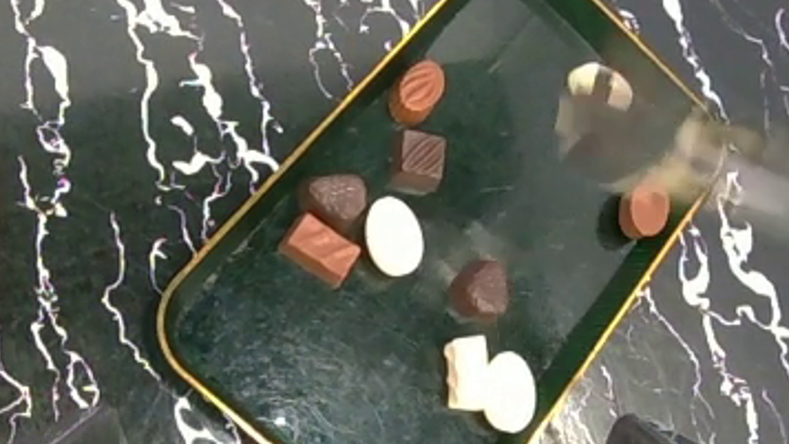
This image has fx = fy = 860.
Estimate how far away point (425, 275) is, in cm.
44.6
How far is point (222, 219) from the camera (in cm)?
42.3
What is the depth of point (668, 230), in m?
0.482
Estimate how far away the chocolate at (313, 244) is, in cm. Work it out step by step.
Actual size ~ 3.5 cm
Edge pixels: (290, 229), (351, 270)
Size in the image = sqrt((351 - 290)**2 + (270 - 229)**2) = 73 px
Distance from the camera = focal length * actual size / size in the image = 860 * 3.5 / 73 = 41.2 cm
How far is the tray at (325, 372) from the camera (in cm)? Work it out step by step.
Actual size ~ 18.3 cm
Edge pixels: (322, 126), (586, 364)
Size in the image = sqrt((586 - 322)**2 + (364 - 126)**2) = 355 px
Distance from the camera = focal length * actual size / size in the image = 860 * 18.3 / 355 = 44.3 cm
